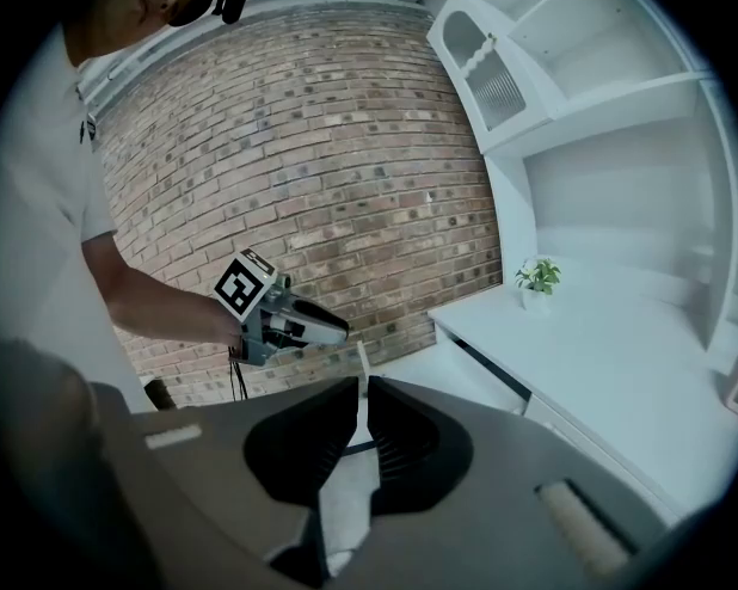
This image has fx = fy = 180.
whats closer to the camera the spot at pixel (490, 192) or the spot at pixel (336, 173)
the spot at pixel (336, 173)
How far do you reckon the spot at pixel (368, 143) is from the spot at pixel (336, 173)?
about 16.9 centimeters
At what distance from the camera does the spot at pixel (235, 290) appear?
about 18.7 centimeters
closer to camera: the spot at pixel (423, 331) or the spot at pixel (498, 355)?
the spot at pixel (498, 355)
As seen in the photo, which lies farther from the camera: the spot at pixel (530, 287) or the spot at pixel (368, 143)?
the spot at pixel (368, 143)
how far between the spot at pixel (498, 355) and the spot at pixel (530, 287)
about 23.7 centimeters
